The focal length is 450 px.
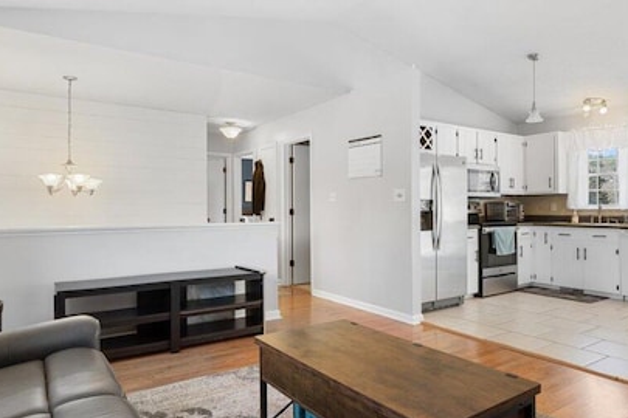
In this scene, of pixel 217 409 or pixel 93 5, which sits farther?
pixel 93 5

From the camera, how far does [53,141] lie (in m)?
5.34

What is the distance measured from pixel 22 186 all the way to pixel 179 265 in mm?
2317

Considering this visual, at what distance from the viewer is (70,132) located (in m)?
5.42

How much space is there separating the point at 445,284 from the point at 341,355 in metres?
3.35

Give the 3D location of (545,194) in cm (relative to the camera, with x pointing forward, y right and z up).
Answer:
(645, 339, 22)

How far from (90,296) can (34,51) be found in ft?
6.78

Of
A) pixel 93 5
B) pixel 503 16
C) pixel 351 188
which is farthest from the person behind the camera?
pixel 351 188

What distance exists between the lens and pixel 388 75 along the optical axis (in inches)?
200

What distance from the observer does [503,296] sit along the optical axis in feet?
18.4

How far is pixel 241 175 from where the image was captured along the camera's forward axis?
7.85 m

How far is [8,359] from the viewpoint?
7.02 feet

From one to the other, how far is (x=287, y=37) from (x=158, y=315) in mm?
2841

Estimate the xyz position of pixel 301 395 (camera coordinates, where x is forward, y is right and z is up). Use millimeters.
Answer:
(1936, -48, -794)

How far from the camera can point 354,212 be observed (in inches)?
204

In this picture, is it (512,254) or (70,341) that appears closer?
(70,341)

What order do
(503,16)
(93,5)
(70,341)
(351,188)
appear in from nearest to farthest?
1. (70,341)
2. (93,5)
3. (503,16)
4. (351,188)

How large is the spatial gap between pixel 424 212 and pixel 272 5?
2573 mm

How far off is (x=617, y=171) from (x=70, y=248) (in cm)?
629

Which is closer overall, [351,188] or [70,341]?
[70,341]

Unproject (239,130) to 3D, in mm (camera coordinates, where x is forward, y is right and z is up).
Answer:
(6424, -1030, 1101)

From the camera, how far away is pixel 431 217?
4.89 meters

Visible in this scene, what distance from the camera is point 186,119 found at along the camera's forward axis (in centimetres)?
608
